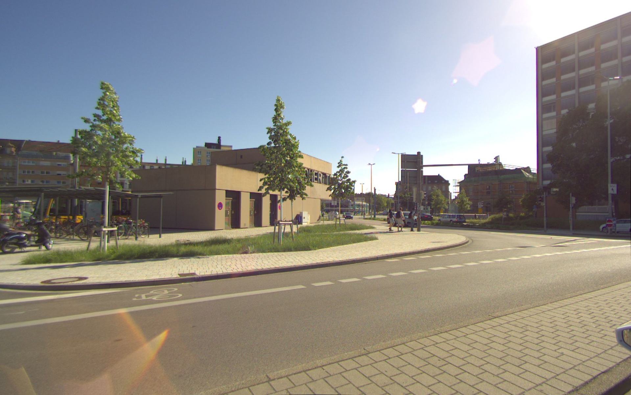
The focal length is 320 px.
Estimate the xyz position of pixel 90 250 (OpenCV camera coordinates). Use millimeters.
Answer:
(-7547, 1609, 10742)

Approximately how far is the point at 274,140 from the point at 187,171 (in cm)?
1326

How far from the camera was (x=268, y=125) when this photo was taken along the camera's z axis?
13.8m

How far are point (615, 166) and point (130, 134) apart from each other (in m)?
50.0

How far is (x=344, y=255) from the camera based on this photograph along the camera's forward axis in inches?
382

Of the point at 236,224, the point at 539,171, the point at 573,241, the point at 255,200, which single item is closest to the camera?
the point at 573,241

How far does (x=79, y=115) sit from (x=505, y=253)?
14.8 metres

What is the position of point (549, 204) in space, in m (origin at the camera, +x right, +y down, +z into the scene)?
(43.27, 0.93, 60.62)

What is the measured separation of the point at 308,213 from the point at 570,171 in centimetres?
4098

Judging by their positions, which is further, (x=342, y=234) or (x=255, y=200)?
(x=255, y=200)

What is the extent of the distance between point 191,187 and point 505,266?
70.5ft

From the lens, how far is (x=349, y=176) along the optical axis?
26.2 metres

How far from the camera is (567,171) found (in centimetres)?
4129

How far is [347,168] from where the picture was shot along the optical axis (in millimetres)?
26825

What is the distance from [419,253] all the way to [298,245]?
4.37 m

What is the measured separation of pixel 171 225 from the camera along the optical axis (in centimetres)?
2507

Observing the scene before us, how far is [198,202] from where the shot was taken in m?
23.8

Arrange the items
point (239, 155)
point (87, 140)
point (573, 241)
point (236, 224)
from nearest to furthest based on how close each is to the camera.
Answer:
point (87, 140) → point (573, 241) → point (236, 224) → point (239, 155)

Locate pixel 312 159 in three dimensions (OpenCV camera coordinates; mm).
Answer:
(-653, -4553, 38126)

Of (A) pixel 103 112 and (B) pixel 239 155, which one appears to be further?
(B) pixel 239 155

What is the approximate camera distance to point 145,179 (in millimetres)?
26249

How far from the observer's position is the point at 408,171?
87.3ft
